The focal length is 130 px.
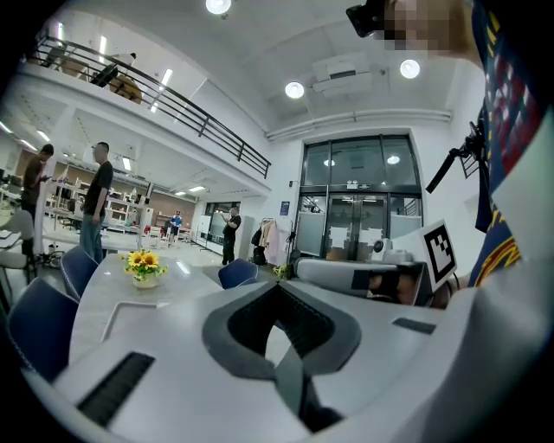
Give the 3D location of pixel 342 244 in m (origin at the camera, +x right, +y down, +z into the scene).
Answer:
(1.771, 0.682, 3.276)

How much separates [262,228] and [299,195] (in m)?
1.59

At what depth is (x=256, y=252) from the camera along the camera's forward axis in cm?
368.2

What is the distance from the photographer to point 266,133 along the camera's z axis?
450.6 centimetres

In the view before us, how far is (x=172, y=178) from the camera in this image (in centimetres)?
411.7

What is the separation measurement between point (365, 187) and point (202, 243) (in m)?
7.22

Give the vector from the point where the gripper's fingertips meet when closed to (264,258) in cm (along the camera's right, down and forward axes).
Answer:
(-36.5, 109.1, 360.3)

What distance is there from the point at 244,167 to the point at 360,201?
10.890 ft

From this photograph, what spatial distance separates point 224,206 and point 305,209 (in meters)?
4.13

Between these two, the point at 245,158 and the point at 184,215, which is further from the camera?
the point at 184,215

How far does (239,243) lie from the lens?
13.828 feet

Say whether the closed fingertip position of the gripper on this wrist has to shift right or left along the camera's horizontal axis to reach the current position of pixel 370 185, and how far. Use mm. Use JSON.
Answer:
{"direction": "right", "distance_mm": 2529}

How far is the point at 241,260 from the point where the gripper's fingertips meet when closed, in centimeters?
110.5

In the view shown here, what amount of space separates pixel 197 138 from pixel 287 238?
3.17 m

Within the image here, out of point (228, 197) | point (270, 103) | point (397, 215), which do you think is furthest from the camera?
point (228, 197)

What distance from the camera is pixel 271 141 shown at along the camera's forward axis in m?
4.83

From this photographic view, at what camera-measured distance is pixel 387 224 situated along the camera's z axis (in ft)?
8.95

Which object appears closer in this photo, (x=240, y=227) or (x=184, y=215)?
(x=240, y=227)

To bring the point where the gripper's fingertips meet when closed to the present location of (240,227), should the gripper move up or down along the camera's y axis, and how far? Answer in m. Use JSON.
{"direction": "down", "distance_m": 0.215}

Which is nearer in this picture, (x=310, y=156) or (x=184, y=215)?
(x=310, y=156)

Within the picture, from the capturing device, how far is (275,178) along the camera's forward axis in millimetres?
4490

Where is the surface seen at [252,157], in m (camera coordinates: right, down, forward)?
(-0.812, -2.051, 4.086)

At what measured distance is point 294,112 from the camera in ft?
13.08

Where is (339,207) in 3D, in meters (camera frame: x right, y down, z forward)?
(1.782, -0.340, 3.476)

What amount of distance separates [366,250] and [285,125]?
502.7 centimetres

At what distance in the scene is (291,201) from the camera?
4005mm

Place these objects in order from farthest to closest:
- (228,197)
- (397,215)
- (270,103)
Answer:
1. (228,197)
2. (270,103)
3. (397,215)
